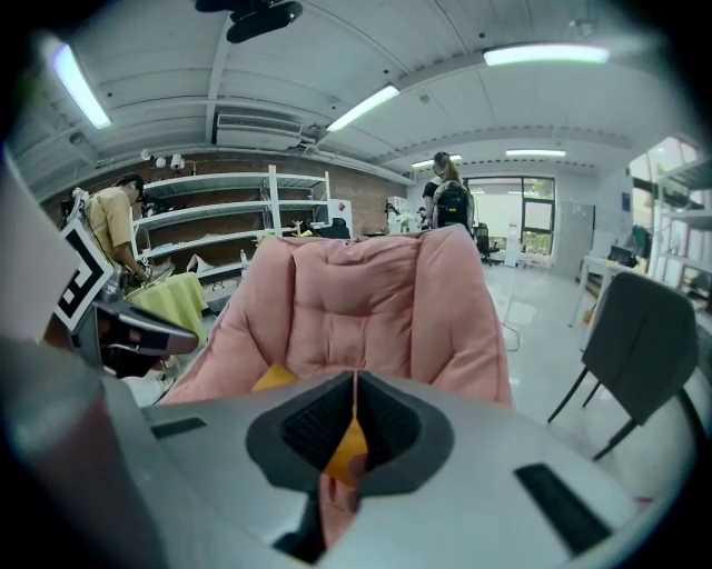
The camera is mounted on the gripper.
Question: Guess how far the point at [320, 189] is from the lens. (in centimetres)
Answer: 292.0 centimetres or so.

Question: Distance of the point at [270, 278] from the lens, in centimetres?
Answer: Maybe 45.2 centimetres.

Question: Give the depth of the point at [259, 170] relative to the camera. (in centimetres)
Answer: It's about 233.9 centimetres away.

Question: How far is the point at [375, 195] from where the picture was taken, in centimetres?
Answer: Roughly 430.1 centimetres.

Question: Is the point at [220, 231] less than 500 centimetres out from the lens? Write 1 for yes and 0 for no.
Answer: 1

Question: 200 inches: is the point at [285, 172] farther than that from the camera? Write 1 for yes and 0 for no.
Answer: 0

